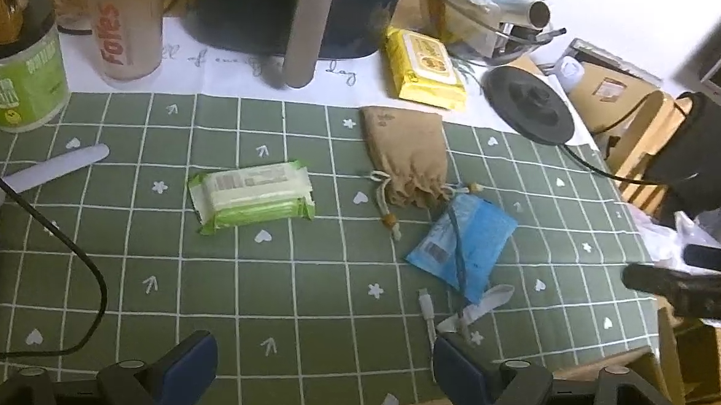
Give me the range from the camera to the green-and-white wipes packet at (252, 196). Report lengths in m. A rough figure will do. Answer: 0.39 m
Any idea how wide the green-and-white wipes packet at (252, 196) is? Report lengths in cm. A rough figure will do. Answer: 5 cm
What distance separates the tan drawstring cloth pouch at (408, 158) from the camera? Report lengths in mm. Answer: 460 mm
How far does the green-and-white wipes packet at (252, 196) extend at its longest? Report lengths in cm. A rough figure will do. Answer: 11 cm
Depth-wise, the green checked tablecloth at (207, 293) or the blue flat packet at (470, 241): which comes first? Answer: the green checked tablecloth
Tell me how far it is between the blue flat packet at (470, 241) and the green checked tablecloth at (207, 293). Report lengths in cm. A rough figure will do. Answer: 25 cm
